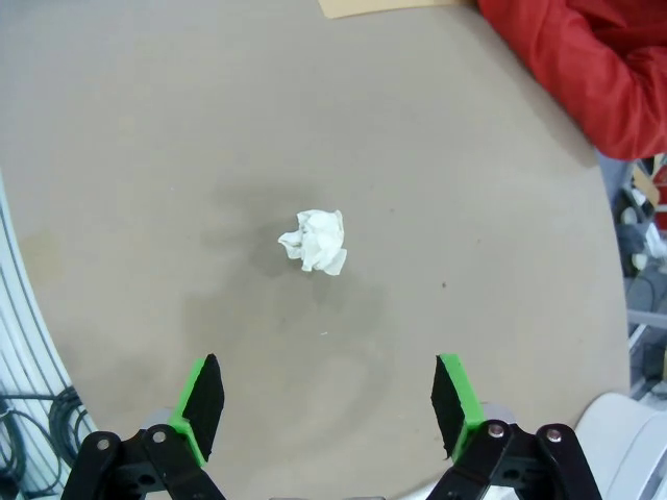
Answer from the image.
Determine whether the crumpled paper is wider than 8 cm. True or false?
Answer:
False.
